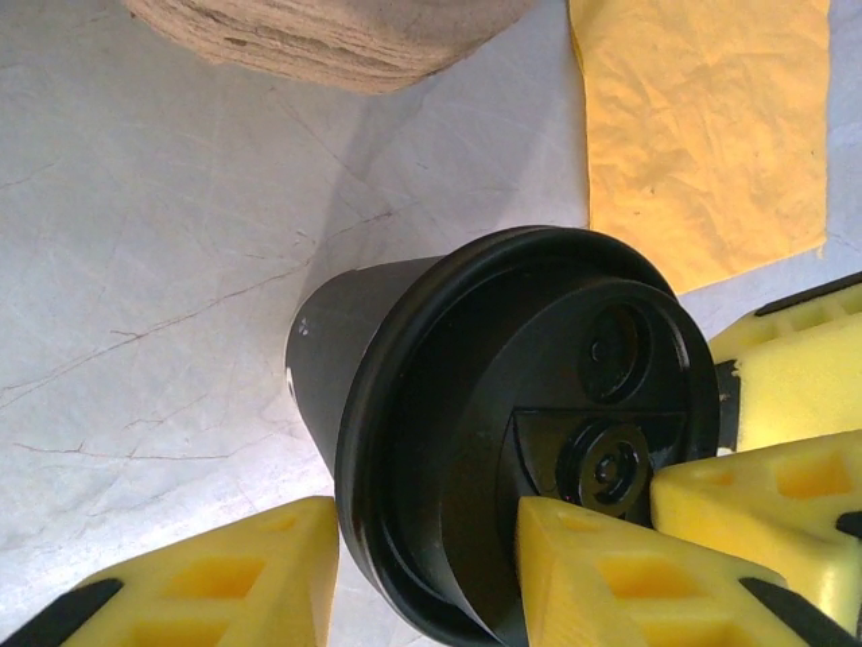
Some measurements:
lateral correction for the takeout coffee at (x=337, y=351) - left
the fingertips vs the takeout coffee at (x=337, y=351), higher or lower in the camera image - lower
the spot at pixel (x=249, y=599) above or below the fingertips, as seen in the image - below
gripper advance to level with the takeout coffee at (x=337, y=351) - 4.8 centimeters
